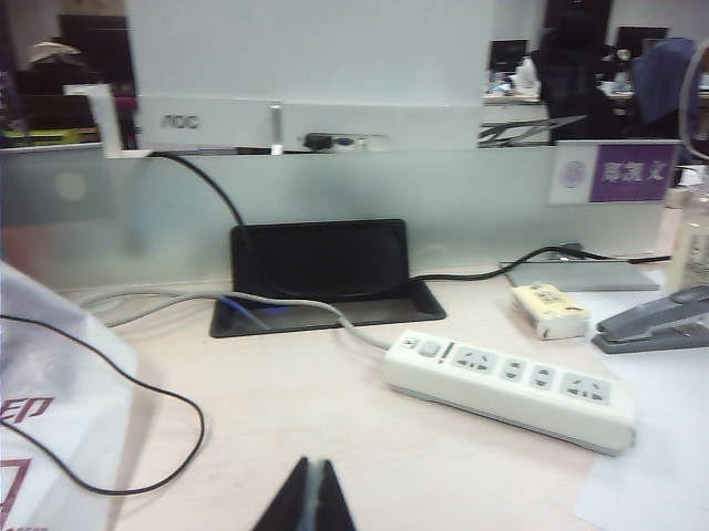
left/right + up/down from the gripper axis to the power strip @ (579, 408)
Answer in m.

right by 0.166 m and down by 0.193 m

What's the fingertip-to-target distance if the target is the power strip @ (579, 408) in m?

0.331 m

